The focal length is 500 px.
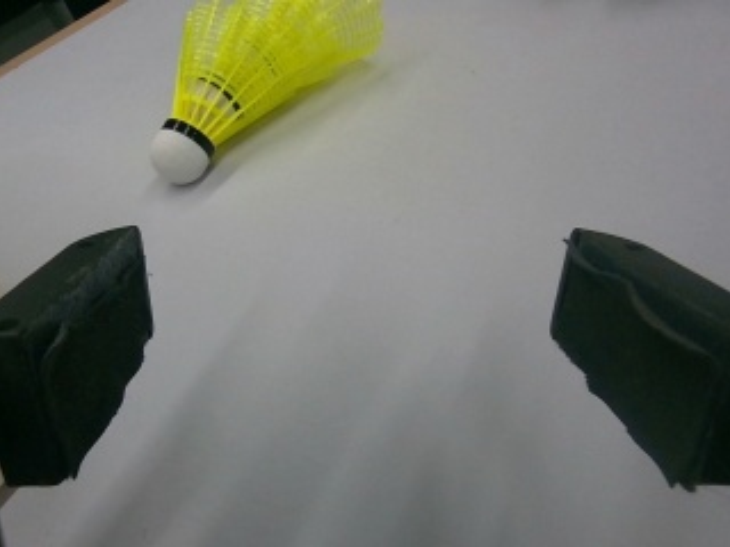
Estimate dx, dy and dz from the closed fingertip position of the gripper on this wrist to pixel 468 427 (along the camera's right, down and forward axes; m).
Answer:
(0.028, 0.035, 0.022)

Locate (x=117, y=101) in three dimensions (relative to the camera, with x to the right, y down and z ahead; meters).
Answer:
(-0.161, -0.112, 0.305)

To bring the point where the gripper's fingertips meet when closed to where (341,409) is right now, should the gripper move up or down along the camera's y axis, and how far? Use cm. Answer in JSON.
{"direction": "down", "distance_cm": 3.3}

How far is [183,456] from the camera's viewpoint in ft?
0.452

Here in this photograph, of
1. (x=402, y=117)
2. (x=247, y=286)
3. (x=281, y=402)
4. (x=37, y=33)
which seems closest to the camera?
(x=281, y=402)

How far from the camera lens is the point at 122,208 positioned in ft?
0.740

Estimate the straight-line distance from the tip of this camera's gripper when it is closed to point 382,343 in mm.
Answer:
47

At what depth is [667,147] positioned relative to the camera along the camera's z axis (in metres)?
0.202

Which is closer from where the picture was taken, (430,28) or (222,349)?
(222,349)

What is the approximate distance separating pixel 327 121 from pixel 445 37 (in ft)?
0.330

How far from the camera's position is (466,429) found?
134 millimetres

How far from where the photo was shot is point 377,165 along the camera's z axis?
22.0 centimetres

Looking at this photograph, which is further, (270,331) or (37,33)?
(37,33)

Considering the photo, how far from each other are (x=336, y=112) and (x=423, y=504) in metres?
0.195

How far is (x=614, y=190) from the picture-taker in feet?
0.622

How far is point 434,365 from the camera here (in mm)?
149

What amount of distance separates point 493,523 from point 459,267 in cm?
8.2

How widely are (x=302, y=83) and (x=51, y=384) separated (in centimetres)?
22.2

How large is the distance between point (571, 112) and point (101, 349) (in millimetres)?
217

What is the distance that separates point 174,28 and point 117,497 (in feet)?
1.199

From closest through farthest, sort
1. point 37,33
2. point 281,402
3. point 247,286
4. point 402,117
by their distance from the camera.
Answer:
point 281,402 → point 247,286 → point 402,117 → point 37,33

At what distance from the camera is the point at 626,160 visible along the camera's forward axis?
200 mm

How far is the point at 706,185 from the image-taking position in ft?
0.608

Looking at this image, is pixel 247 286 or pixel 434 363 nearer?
pixel 434 363

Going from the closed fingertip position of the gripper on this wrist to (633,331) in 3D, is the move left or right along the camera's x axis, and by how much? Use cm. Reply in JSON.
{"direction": "right", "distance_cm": 4.0}

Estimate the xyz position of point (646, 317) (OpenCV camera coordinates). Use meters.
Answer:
(0.040, 0.006, 0.075)

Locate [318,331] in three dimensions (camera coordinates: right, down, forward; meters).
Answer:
(-0.016, 0.019, 0.163)
